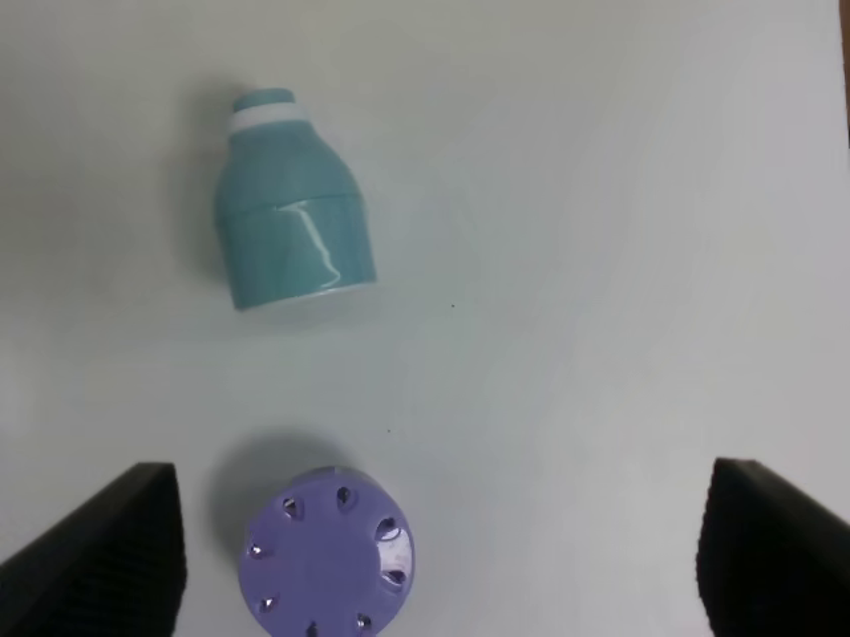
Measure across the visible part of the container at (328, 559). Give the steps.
Real size ≈ 7.3 cm
Edge pixels: (245, 552), (413, 552)
Size in pixels = 413 − 245 = 168 px
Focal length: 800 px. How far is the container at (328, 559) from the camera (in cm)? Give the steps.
Depth = focal length × real size / size in pixels = 800 × 7.3 / 168 = 34.8 cm
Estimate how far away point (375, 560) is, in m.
0.350
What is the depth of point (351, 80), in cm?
40.0
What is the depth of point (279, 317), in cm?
39.7
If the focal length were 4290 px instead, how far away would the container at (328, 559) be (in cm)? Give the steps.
Depth = focal length × real size / size in pixels = 4290 × 7.3 / 168 = 186.4 cm
